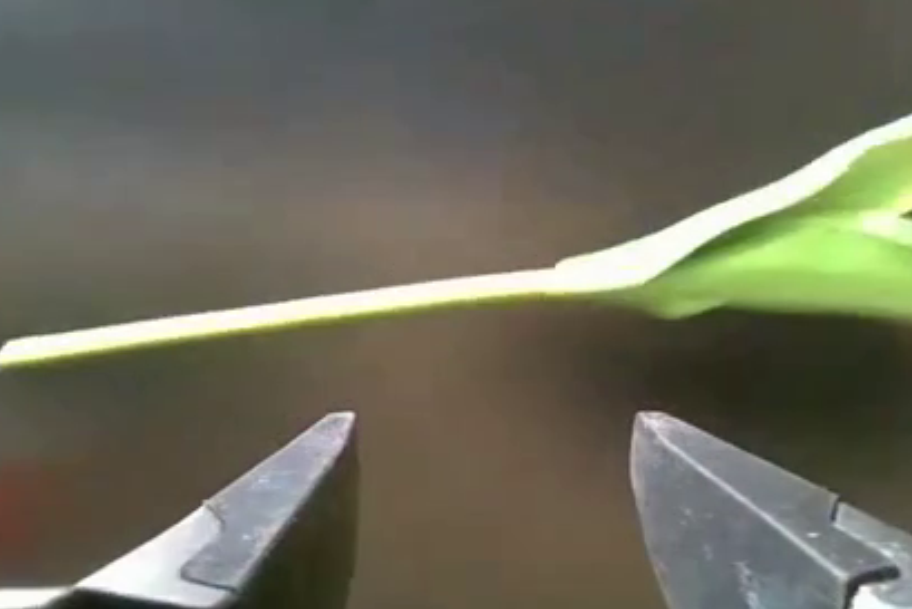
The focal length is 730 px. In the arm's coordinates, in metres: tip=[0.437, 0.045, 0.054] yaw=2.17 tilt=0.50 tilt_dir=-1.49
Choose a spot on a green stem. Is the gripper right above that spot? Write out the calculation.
Green stem: at (511, 286)
Going straight down, the gripper lands at: (601, 377)
Offset right in the picture ≈ -0.021 m
Offset up in the picture ≈ 0.019 m
Picture right, in the arm's axes = (cos(yaw), sin(yaw)) = (cos(2.17), sin(2.17)) = (-0.564, 0.826)
Picture up, in the arm's axes = (-sin(yaw), cos(yaw)) = (-0.826, -0.564)
Move = offset right · picture right + offset up · picture up = -0.021 · (-0.564, 0.826) + 0.019 · (-0.826, -0.564) = (-0.004, -0.028) m
Goal = tip + move = (0.437, 0.045) + (-0.004, -0.028) = (0.433, 0.017) m
Length of the move = √((-0.004)² + (-0.028)²) = 0.028 m
Lined up (within 0.02 m)? 0.028 ≥ 0.02, so no
